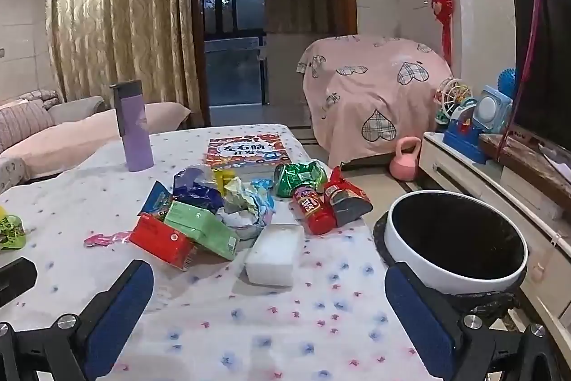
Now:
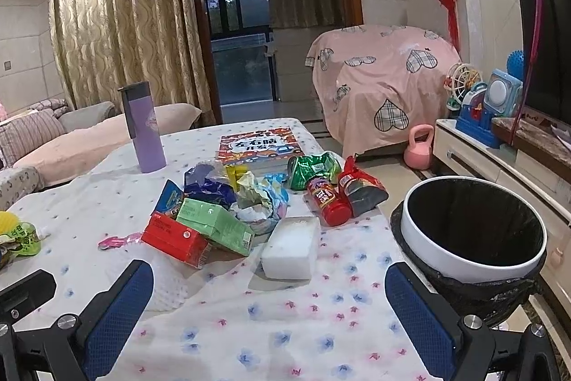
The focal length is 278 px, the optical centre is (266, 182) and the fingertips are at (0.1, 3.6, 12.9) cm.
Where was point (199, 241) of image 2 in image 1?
[185, 244]
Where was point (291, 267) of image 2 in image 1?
[274, 273]
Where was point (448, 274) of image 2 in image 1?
[430, 285]
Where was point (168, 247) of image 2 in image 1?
[154, 248]
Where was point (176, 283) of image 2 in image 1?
[160, 284]
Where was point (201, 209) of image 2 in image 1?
[189, 212]
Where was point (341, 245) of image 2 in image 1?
[324, 254]
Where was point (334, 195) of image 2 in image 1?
[319, 204]
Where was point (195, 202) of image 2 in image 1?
[183, 206]
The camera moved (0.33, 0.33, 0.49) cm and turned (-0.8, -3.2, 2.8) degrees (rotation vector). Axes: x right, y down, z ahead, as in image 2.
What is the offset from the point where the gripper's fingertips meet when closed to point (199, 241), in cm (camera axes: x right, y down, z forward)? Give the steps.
Same point in image 1: (185, 244)
Lens distortion: small
Corrected for the turn = (185, 244) rotated by (0.8, 3.2, -2.8) degrees = (205, 243)
Shift in x = 205 - 199 = 6 px, too small to triangulate
Estimated depth ≈ 24.7 cm
Right of the camera ≈ -6.2 cm
Down from the camera ≈ 5.5 cm
Offset = (right, down, depth) - fingertips = (-6.2, 5.5, 24.7) - (0.1, 3.6, 12.9) = (-6.3, 1.9, 11.8) cm
Between the fingers? no
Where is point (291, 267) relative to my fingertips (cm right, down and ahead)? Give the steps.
Same point in image 1: (274, 273)
Lens distortion: small
Corrected for the turn = (274, 273) rotated by (0.8, 3.2, -2.8) degrees = (294, 268)
Shift in x = 294 - 291 = 3 px, too small to triangulate
Estimated depth ≈ 25.6 cm
Right of the camera ≈ 2.4 cm
Down from the camera ≈ 8.1 cm
Offset = (right, down, depth) - fingertips = (2.4, 8.1, 25.6) - (0.1, 3.6, 12.9) = (2.3, 4.5, 12.7) cm
Between the fingers? no
